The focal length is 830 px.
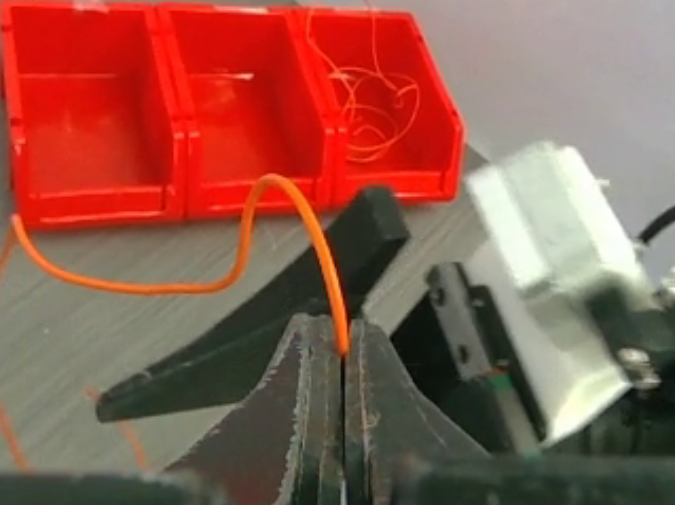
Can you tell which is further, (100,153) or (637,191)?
(637,191)

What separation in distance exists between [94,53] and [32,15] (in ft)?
0.200

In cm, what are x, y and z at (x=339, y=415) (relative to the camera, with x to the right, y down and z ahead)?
(0.0, 1.9, 9.7)

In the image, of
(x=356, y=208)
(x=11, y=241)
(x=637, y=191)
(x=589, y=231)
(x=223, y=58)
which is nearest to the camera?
(x=589, y=231)

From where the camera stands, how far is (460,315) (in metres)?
0.243

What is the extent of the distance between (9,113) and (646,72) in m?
0.519

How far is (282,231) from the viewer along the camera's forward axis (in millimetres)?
689

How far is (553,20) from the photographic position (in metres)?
0.742

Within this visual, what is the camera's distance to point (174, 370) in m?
0.270

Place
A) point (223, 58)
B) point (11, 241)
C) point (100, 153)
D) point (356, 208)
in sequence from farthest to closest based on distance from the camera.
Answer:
point (223, 58) → point (100, 153) → point (11, 241) → point (356, 208)

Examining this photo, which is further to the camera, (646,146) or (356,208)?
(646,146)

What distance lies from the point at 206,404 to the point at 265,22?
1.610 feet

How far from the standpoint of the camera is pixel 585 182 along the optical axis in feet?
0.625

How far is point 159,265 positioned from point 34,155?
132mm

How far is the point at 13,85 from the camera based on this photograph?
586mm

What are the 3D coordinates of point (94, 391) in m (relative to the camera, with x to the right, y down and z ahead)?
(-0.166, 0.095, 0.571)

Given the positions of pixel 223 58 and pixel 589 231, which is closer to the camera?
pixel 589 231

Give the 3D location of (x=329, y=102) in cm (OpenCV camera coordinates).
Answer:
(-0.7, -12.2, 67.2)

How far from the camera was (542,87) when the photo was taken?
2.587 feet

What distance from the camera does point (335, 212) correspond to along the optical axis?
710 millimetres

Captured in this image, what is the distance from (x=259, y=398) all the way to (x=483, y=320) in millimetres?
147

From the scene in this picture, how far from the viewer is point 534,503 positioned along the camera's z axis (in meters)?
0.033

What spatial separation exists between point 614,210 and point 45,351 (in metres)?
0.545
